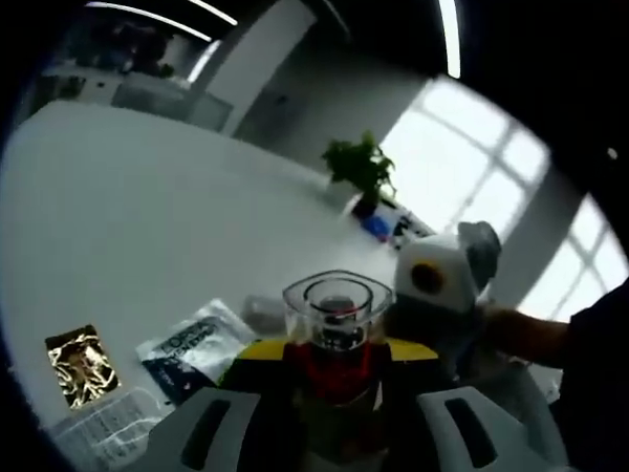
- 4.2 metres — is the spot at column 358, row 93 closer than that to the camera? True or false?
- True.
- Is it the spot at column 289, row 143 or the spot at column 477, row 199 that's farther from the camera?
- The spot at column 289, row 143.
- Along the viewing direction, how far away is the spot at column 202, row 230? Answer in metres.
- 0.31 metres.
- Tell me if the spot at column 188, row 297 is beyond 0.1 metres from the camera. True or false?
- True.
